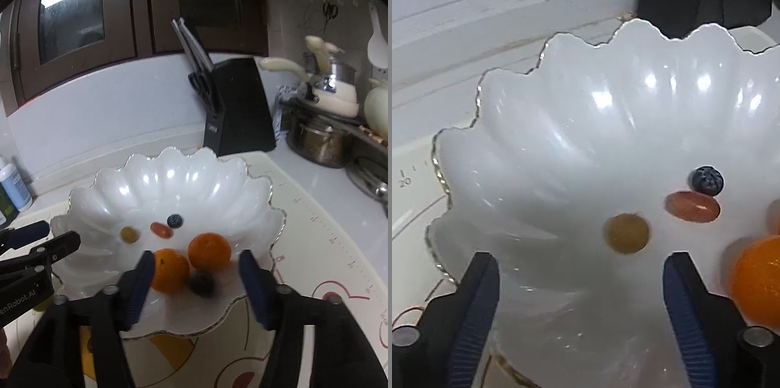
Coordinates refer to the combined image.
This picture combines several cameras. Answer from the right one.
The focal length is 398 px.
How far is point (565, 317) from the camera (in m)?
0.182
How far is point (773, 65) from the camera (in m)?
0.273
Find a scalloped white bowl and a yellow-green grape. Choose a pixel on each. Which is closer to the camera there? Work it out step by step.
Scalloped white bowl: pixel (559, 108), depth: about 27.0 cm
Yellow-green grape: pixel (625, 233), depth: about 22.9 cm
Depths: 22.9 < 27.0
Closer to the camera: yellow-green grape
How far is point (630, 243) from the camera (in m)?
0.225
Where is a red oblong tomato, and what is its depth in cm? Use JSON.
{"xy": [692, 206], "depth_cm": 22.9}
